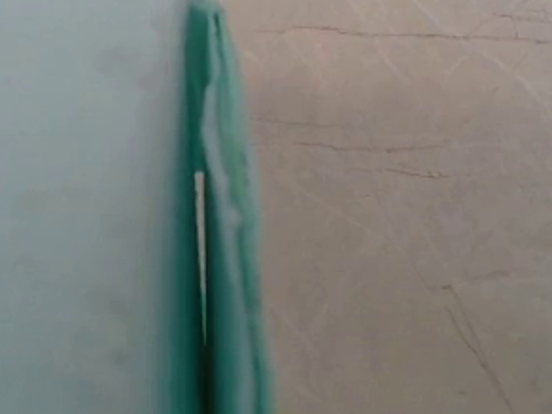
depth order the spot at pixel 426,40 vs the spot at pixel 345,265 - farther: spot at pixel 426,40
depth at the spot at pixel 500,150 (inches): 6.1
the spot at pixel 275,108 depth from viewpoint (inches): 6.5
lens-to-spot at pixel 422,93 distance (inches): 6.4
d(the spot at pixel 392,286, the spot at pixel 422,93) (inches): 1.8
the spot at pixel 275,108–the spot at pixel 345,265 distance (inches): 1.6
